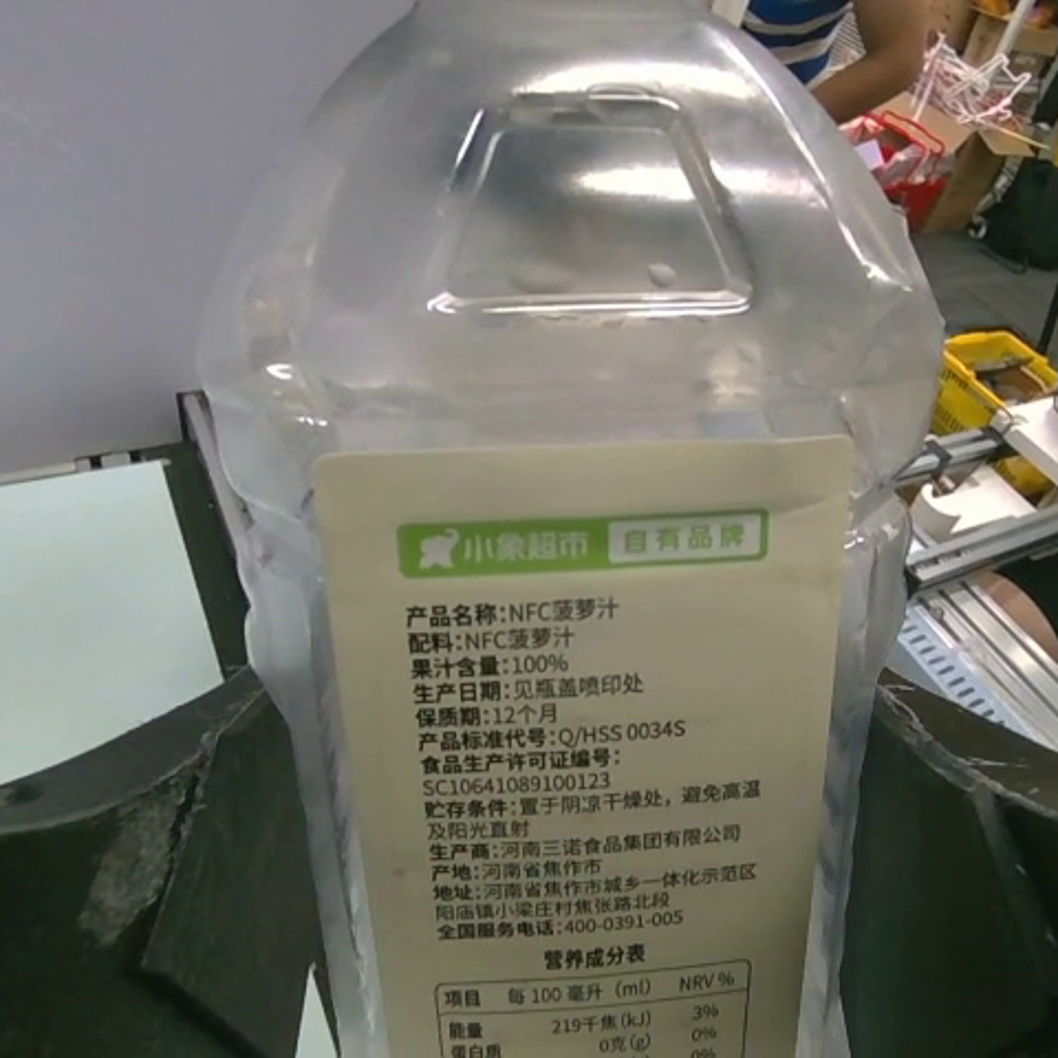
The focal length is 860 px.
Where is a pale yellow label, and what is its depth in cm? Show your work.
Pixel: (587, 633)
Edges: (347, 748), (825, 748)
Size in pixels = 825 - 347 = 478 px
Actual size: about 5.3 cm
Distance from the camera = focal length * actual size / size in pixels = 860 * 5.3 / 478 = 9.5 cm
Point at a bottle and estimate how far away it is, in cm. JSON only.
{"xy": [558, 221], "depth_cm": 9.2}
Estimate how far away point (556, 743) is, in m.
0.093
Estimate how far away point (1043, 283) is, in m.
3.289
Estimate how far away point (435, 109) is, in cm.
9.5
